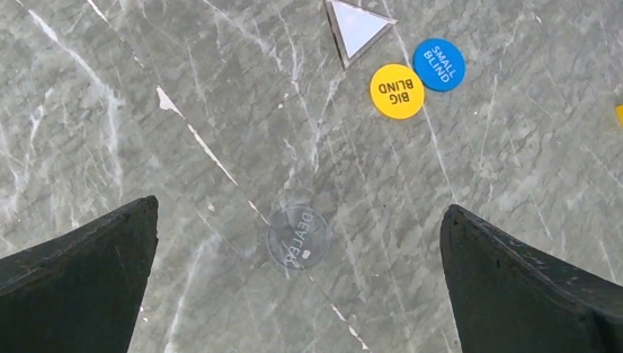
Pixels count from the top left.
Figure out the depth difference between the yellow disc located at (395, 90) and the closer point (59, 289)
A) 61.2 cm B) 32.8 cm
B)
From where this photo was taken, how far away is the blue disc located at (438, 64)?
A) 30.4 cm B) 14.9 cm C) 43.5 cm D) 21.3 cm
C)
How much distance separates the camera from the tabletop located at (11, 50)?
A) 36.4 cm B) 9.8 cm C) 18.9 cm
A)
Need depth of point (480, 25) from the camera.
A) 11.9 cm B) 45.8 cm C) 29.2 cm D) 18.7 cm
B)
